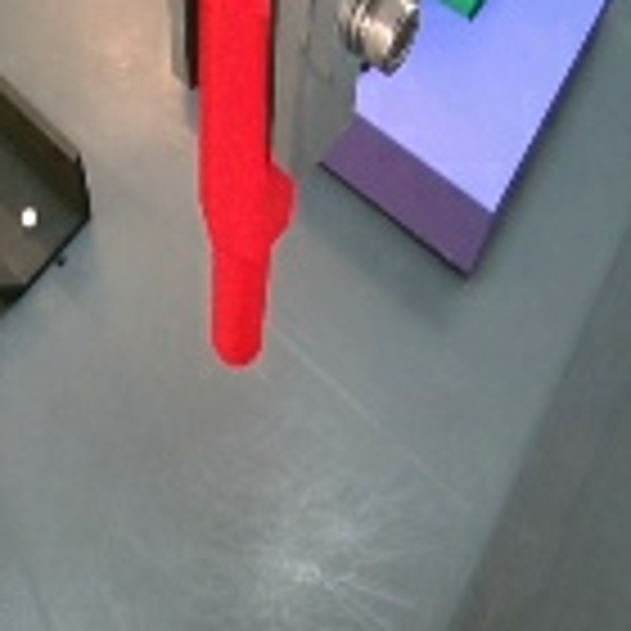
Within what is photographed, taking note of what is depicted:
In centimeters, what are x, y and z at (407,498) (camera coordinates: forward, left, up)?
(39.3, -4.8, -7.2)

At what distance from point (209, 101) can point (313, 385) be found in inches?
10.79

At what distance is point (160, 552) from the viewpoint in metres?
0.365

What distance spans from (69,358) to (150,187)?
10.4cm

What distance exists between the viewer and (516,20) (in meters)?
0.467

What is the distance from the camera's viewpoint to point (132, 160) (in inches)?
18.04

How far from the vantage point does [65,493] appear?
0.369 meters

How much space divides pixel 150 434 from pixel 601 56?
39.1 cm

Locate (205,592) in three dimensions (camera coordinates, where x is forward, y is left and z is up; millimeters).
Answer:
(360, 56, -105)

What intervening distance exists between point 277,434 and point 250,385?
2.7 centimetres

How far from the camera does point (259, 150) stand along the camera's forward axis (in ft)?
0.492

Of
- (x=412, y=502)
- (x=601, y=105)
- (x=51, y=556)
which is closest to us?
(x=51, y=556)

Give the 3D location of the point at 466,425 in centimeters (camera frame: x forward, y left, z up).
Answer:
(41.3, -8.3, -4.5)

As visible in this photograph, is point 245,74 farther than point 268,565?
No

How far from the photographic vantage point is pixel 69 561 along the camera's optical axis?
0.357m

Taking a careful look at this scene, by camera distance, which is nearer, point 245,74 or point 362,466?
point 245,74

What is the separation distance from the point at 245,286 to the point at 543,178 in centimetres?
35.7

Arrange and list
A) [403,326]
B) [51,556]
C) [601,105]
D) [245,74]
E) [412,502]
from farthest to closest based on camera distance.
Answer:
[601,105]
[403,326]
[412,502]
[51,556]
[245,74]

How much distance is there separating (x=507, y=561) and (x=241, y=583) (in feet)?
0.430

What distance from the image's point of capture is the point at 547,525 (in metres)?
0.367

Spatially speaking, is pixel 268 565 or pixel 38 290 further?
pixel 38 290

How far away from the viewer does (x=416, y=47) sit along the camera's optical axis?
0.449m

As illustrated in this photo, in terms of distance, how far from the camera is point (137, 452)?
383 millimetres
